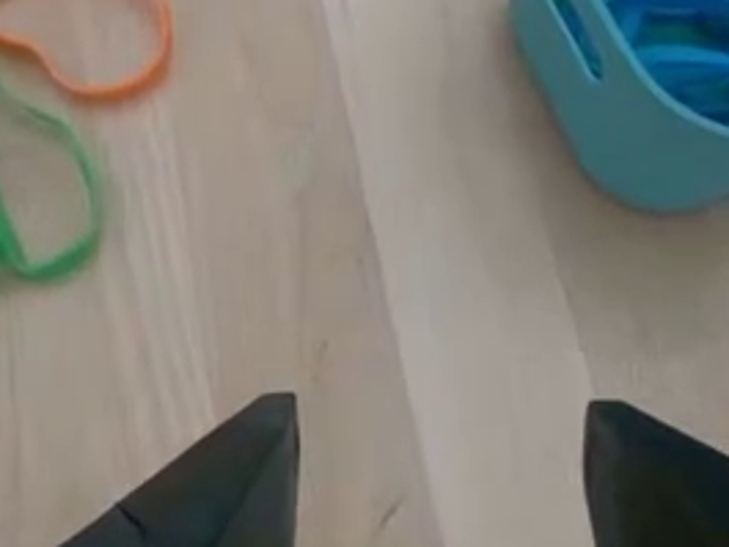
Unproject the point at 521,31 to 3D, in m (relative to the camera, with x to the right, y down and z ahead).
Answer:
(0.043, -0.067, 0.248)

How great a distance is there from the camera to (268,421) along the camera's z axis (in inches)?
3.79

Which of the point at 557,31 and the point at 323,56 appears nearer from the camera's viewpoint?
the point at 557,31

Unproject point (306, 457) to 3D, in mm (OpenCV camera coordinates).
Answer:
(-14, 44, 213)

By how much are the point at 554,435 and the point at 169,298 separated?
10.1 centimetres

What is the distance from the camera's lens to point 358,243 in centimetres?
23.3

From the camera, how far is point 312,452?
21.3 cm

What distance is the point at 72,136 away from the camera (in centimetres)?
23.6

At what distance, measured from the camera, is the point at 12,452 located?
0.208m

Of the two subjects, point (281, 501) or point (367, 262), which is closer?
point (281, 501)

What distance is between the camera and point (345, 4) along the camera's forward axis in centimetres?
25.9

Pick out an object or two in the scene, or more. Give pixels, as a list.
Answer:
- orange band [50,12]

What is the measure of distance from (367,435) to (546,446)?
4.4 centimetres

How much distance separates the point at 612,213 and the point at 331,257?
3.04 inches

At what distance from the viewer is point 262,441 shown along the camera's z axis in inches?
3.54

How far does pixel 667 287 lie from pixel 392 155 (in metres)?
0.081

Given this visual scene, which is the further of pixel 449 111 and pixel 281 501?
pixel 449 111

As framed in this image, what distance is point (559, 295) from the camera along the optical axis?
0.233m
